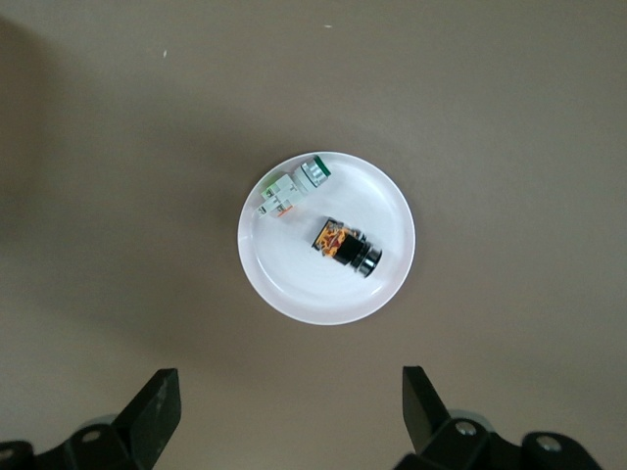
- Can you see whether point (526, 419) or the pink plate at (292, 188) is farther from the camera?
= point (526, 419)
